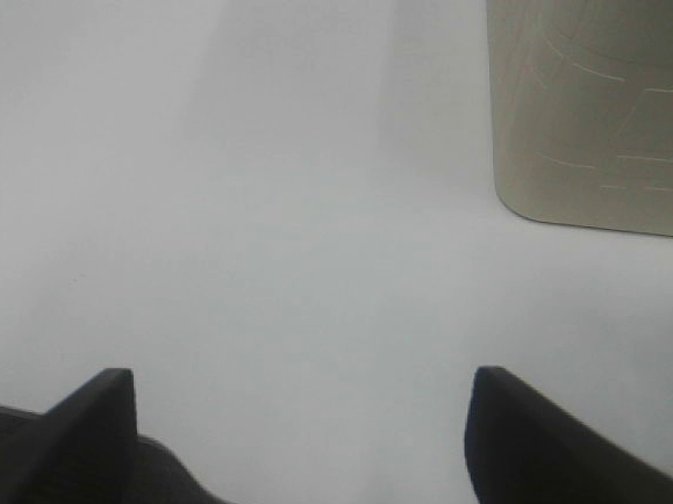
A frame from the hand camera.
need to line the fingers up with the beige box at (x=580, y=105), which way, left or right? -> right
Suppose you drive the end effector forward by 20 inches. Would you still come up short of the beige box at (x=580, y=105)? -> no
